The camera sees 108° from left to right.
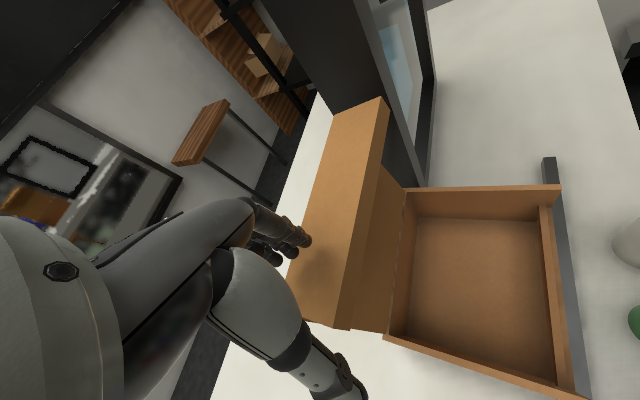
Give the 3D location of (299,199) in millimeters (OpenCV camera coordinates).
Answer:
(-61, -2, 700)

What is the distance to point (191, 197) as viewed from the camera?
163.0cm

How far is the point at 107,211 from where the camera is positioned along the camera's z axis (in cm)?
122.9

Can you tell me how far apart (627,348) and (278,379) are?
546 mm

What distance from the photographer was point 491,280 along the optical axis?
383 millimetres

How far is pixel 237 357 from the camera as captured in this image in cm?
56.3

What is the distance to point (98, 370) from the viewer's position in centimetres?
3.3

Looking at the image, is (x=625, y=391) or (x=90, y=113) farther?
(x=90, y=113)

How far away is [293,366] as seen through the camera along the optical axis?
8.1cm

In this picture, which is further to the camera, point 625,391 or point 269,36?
point 269,36

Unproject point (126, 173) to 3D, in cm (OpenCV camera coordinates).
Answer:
(-107.1, -14.7, 129.5)

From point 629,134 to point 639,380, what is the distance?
0.364 metres

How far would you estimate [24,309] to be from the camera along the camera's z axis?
28mm

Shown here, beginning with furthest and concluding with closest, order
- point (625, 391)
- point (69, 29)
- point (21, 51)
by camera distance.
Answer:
point (69, 29) → point (21, 51) → point (625, 391)

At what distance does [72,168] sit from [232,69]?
3.607ft

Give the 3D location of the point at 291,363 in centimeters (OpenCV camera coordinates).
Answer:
(-1.0, 5.6, 8.0)

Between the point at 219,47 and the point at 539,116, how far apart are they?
177.8 centimetres

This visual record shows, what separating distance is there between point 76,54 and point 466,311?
1.813 m

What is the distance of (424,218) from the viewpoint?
0.482m

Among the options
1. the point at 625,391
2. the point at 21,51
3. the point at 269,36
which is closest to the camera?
the point at 625,391

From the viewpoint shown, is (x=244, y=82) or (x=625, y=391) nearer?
(x=625, y=391)

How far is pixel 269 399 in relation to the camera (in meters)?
0.482

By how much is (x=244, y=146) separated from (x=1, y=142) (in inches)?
49.41
